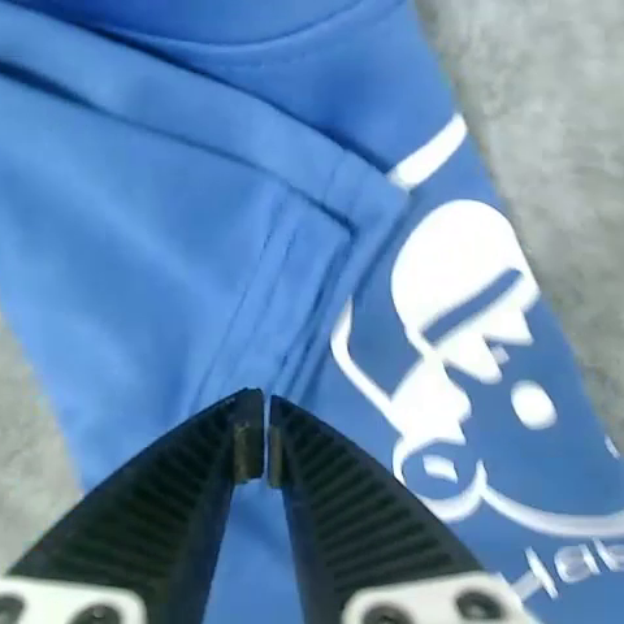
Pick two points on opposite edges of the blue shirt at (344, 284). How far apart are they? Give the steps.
Physical size ≈ 14.1 cm
Endpoints: (64, 430), (503, 202)
Size in the image = √((503 - 64)² + (430 - 202)²) = 495 px
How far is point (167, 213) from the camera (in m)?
0.14
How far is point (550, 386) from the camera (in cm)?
15.9
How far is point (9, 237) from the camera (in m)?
0.15
